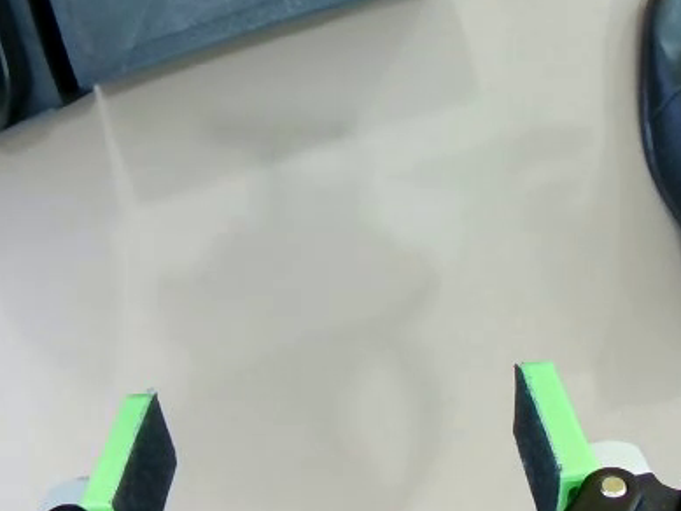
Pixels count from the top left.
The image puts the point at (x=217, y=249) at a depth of 37.3 centimetres.
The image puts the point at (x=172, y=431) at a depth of 38.3 centimetres.
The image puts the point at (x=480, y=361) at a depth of 39.2 centimetres.
